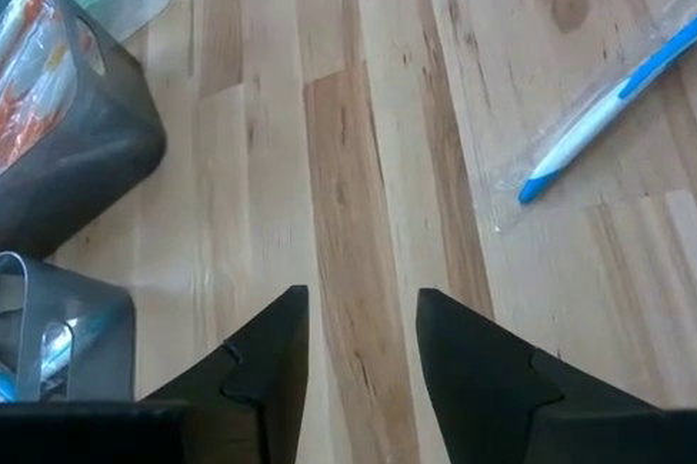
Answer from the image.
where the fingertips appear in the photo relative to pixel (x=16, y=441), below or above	above
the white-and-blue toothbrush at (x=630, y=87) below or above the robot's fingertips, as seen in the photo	above
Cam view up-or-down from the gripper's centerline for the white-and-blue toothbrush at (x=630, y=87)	up
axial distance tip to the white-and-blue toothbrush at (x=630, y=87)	125mm
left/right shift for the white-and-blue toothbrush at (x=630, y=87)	right: 131mm
